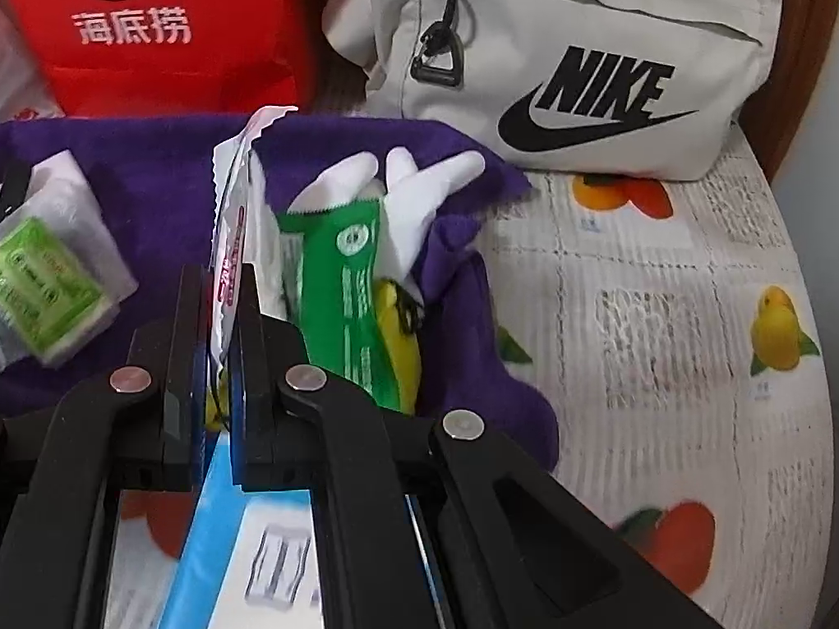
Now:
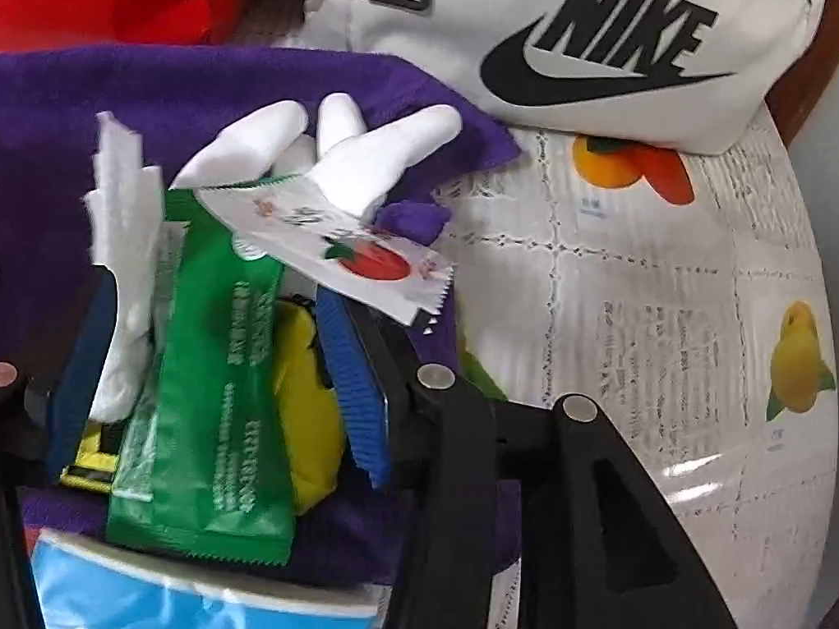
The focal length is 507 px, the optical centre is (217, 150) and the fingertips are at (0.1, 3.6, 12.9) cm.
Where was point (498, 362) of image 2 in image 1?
[523, 333]
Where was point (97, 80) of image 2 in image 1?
[212, 140]
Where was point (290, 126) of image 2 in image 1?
[367, 170]
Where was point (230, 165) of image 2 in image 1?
[328, 196]
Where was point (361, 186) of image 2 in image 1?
[418, 206]
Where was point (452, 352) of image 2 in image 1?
[488, 327]
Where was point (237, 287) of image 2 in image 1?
[344, 270]
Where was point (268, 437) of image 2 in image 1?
[378, 361]
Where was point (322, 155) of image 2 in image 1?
[390, 189]
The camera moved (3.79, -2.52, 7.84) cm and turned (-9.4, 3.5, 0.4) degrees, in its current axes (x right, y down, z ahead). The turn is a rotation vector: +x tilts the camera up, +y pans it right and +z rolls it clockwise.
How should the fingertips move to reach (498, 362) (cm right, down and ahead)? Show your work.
In image 1: (523, 333)
Lens distortion: noticeable, but triangulation still works here
Without the rotation = (523, 333) rotated by (9.4, -3.5, -0.4) degrees = (471, 237)
Shift in y = 237 − 362 = -125 px
Pixels from centre = 237 − 150 = 87 px
Depth = (focal length × move down − pixels from centre × move ahead) ÷ shift = (507 × (-2.52) − 87 × 7.84) ÷ (-125) = (-1277.64 − 682.08) ÷ (-125) = -1959.72 ÷ (-125) = 15.7 cm
Right of the camera ≈ 10.6 cm
Down from the camera ≈ 8.0 cm
Offset = (right, down, depth) − fingertips = (10.6, 8.0, 15.7) − (0.1, 3.6, 12.9) = (10.5, 4.4, 2.8) cm
Between the fingers? no
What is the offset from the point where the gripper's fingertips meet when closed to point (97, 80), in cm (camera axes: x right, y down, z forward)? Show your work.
In image 1: (212, 140)
Lens distortion: small
Without the rotation = (212, 140) rotated by (9.4, -3.5, -0.4) degrees = (180, 56)
Shift in x = 180 − 97 = 83 px
Pixels from centre = 180 − 217 = -37 px
Depth = (focal length × move right − pixels from centre × move ahead) ÷ shift = (507 × 3.79 − (-37) × 7.84) ÷ 83 = (1921.53 − (-290.08)) ÷ 83 = 2211.61 ÷ 83 = 26.6 cm
Right of the camera ≈ -6.5 cm
Down from the camera ≈ -3.8 cm
Offset = (right, down, depth) − fingertips = (-6.5, -3.8, 26.6) − (0.1, 3.6, 12.9) = (-6.6, -7.4, 13.7) cm
Between the fingers? no
